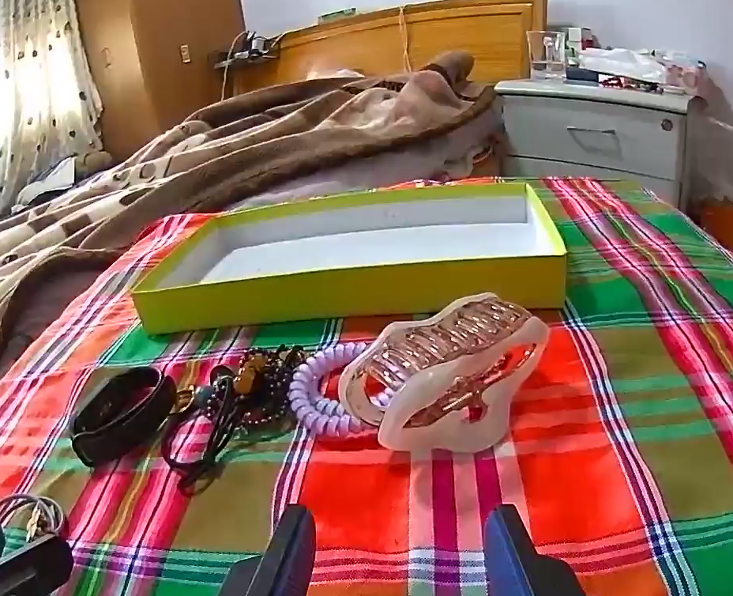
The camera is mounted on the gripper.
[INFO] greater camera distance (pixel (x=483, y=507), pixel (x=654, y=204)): Pixel (x=654, y=204).
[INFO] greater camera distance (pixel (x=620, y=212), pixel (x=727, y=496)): Pixel (x=620, y=212).
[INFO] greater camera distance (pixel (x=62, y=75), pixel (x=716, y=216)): Pixel (x=62, y=75).
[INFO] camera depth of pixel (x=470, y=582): 13.1 cm.
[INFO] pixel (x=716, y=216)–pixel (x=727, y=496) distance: 107.0 cm.
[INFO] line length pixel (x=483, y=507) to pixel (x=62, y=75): 285.3 cm.
